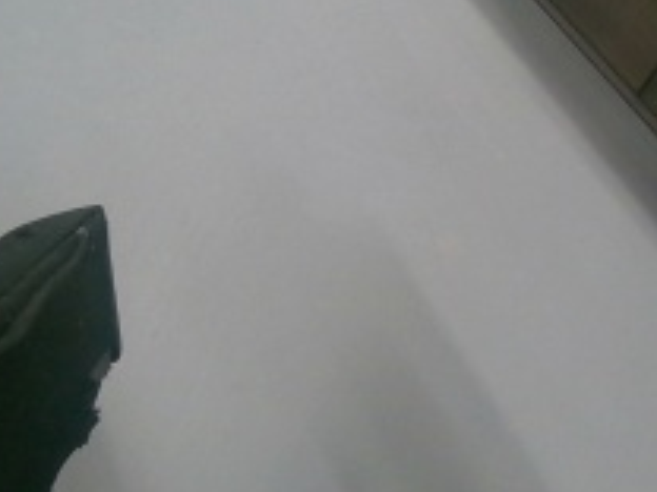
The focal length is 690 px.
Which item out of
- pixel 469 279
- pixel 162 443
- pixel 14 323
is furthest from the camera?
pixel 469 279

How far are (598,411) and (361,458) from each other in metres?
0.056

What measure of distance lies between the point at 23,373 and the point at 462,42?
16.6 centimetres

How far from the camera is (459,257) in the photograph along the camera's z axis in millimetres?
172

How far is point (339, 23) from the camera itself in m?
0.202

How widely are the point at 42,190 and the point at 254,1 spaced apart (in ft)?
0.271

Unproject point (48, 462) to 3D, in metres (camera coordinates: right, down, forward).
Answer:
(-0.030, 0.023, 0.078)

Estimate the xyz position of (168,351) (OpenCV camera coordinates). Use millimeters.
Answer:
(-35, 23, 157)

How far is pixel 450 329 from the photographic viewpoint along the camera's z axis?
164mm

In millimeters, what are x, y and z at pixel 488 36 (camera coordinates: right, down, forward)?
(49, -64, 203)

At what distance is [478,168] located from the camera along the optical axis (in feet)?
0.601

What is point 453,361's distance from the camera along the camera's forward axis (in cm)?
16.1

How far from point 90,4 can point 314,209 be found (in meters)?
0.093

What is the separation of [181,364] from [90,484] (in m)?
0.029

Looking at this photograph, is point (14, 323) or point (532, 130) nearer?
point (14, 323)

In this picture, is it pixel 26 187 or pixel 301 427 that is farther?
pixel 26 187

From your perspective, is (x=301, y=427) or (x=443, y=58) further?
(x=443, y=58)

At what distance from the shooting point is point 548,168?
0.605ft

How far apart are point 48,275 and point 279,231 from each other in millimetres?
97

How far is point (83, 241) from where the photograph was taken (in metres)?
0.083

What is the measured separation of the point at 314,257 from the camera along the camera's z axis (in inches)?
6.68

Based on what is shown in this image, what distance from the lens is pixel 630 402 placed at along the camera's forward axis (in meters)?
0.159

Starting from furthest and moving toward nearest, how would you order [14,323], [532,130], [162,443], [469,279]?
[532,130] > [469,279] > [162,443] > [14,323]
